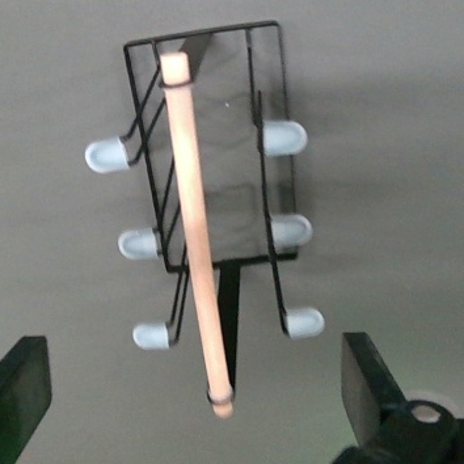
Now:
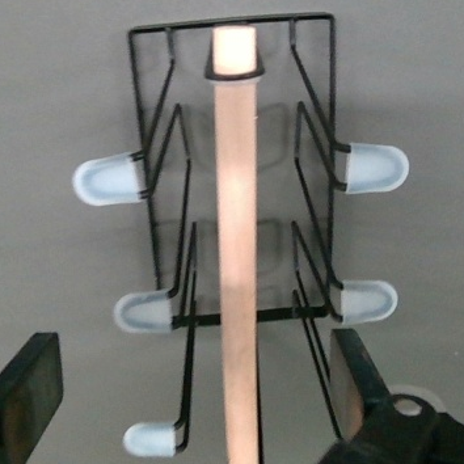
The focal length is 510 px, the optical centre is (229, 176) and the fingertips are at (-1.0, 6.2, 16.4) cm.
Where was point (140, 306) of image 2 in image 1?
[135, 239]
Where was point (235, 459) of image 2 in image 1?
[208, 356]
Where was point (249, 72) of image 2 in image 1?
[185, 81]
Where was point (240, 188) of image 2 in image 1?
[188, 165]
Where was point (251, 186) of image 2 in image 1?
[195, 164]
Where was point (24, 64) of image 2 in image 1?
[47, 75]
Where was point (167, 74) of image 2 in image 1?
[153, 75]
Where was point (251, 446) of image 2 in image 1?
[218, 345]
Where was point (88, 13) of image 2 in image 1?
[93, 34]
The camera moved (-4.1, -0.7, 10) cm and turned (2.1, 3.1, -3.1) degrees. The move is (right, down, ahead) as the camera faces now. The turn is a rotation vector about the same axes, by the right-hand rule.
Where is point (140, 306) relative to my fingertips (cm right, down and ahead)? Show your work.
Match in image 1: (135, 239)
Lens distortion: small
Corrected for the turn = (135, 239) rotated by (-2.1, -3.1, 3.1) degrees = (102, 253)
Parallax in y = 253 - 306 = -53 px
Pixels from centre = 253 - 176 = 77 px
Depth = (focal length × move down - pixels from centre × move ahead) / parallax = (510 × (-0.7) - 77 × 10) / (-53) = (-357 - 770) / (-53) = -1127 / (-53) = 21.3 cm
Right of the camera = (x - centre x) × depth / focal length = (140 - 229) × 21.3 / 510 = -3.7 cm
Down from the camera = (y - centre y) × depth / focal length = (306 - 176) × 21.3 / 510 = 5.4 cm
Offset = (right, down, depth) - fingertips = (-3.7, 5.4, 21.3) - (-1.0, 6.2, 16.4) = (-2.7, -0.8, 4.9) cm
Would the fingertips close on that exact spot? no
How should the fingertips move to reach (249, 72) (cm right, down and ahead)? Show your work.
Match in image 1: (185, 81)
Lens distortion: small
Corrected for the turn = (185, 81) rotated by (-2.1, -3.1, 3.1) degrees = (162, 97)
Parallax in x = 162 - 249 = -87 px
Pixels from centre = 162 - 229 = -67 px
Depth = (focal length × move right - pixels from centre × move ahead) / parallax = (510 × (-4.1) - (-67) × 10) / (-87) = (-2091 - (-670)) / (-87) = -1421 / (-87) = 16.3 cm
Right of the camera = (x - centre x) × depth / focal length = (249 - 229) × 16.3 / 510 = 0.6 cm
Down from the camera = (y - centre y) × depth / focal length = (72 - 176) × 16.3 / 510 = -3.3 cm
Offset = (right, down, depth) - fingertips = (0.6, -3.3, 16.3) - (-1.0, 6.2, 16.4) = (1.6, -9.5, -0.1) cm
Would the fingertips close on that exact spot? no
